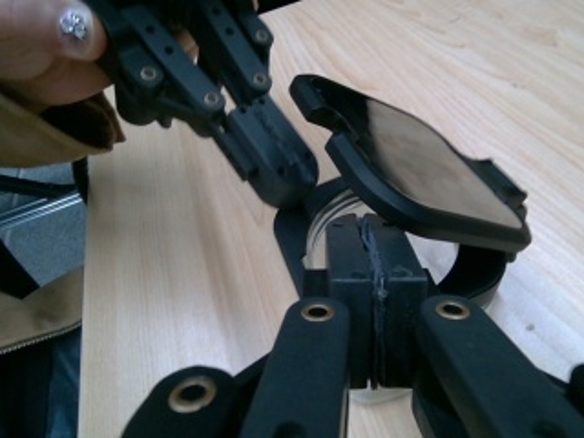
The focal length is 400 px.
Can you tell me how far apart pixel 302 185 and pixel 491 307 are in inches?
5.13

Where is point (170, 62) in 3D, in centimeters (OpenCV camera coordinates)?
(-4.2, -5.5, 14.3)

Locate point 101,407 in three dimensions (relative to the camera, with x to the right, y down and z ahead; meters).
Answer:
(-0.101, 0.101, 0.220)

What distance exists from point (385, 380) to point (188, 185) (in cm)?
26.6

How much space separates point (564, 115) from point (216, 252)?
0.269 meters

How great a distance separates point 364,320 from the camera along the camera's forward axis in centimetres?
7.8

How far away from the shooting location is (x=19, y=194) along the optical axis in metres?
1.398

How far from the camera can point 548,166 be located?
0.820 ft

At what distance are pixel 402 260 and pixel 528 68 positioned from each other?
0.322 meters

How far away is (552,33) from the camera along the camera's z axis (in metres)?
0.339

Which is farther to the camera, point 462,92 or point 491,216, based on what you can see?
point 462,92

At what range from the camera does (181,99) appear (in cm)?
14.7

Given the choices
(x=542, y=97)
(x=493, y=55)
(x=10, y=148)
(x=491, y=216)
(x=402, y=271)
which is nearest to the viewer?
(x=402, y=271)

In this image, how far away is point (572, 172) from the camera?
0.243 meters

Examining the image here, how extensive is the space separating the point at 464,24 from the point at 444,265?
281 mm

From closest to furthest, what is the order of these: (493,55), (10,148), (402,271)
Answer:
(402,271), (10,148), (493,55)

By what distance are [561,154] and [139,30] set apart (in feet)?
0.858

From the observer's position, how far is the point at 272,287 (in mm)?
242

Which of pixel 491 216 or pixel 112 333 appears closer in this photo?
pixel 491 216

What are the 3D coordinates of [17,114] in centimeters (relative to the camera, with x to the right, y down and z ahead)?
(-13.9, -5.3, 21.3)

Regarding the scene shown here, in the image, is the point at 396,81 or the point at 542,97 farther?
the point at 396,81

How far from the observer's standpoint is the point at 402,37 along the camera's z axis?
1.264 ft

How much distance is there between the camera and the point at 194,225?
28.9 cm
